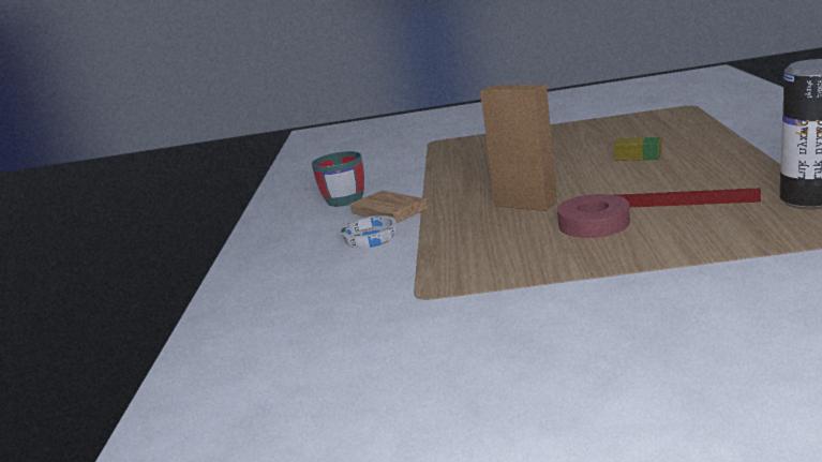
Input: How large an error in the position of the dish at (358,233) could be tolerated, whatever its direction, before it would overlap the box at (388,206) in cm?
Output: 0.7
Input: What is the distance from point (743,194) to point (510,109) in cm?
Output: 25.2
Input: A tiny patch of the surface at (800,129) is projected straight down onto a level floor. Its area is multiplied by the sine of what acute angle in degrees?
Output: 0
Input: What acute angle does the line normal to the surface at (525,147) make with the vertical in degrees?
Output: 90
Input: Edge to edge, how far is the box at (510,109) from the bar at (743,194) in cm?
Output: 4.8
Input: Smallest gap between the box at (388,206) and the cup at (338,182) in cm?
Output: 2.6
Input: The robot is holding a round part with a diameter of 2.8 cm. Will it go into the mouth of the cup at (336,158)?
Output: yes
